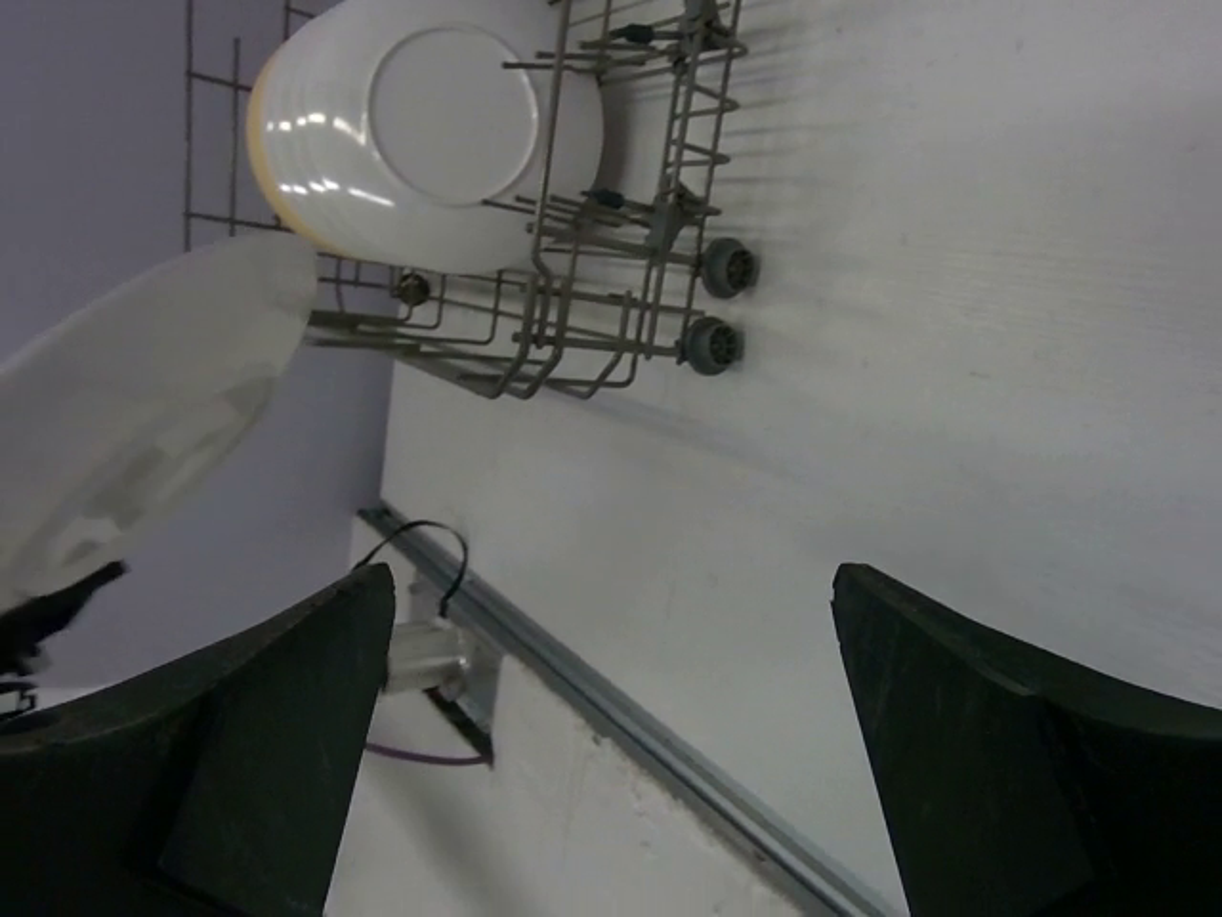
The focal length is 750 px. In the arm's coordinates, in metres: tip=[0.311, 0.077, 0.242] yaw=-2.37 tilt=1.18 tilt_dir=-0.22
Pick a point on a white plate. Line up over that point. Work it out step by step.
White plate: pixel (388, 123)
Where the gripper would land: (1121, 531)
Offset right in the picture ≈ -0.344 m
Offset up in the picture ≈ 0.258 m
Picture right, in the arm's axes = (cos(yaw), sin(yaw)) = (cos(-2.37), sin(-2.37)) = (-0.717, -0.697)
Picture up, in the arm's axes = (-sin(yaw), cos(yaw)) = (0.697, -0.717)
Move = offset right × picture right + offset up × picture up = -0.344 × (-0.717, -0.697) + 0.258 × (0.697, -0.717) = (0.426, 0.055) m
Goal = tip + move = (0.311, 0.077) + (0.426, 0.055) = (0.737, 0.132) m
Length of the move = √(0.426² + 0.055²) = 0.430 m
Lined up before moving (within 0.02 m)? 0.430 ≥ 0.02, so no
